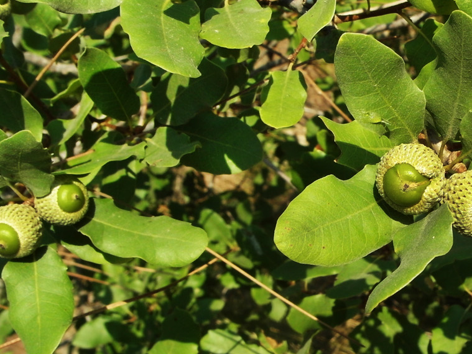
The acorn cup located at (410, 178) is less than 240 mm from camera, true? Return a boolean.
true
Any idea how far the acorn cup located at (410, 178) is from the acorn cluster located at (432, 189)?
about 10 mm
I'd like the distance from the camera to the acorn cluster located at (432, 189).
about 169 mm
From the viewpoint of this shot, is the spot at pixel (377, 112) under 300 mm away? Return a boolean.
true
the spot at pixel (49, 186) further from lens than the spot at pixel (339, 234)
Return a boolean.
true
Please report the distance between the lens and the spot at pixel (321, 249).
about 160 mm
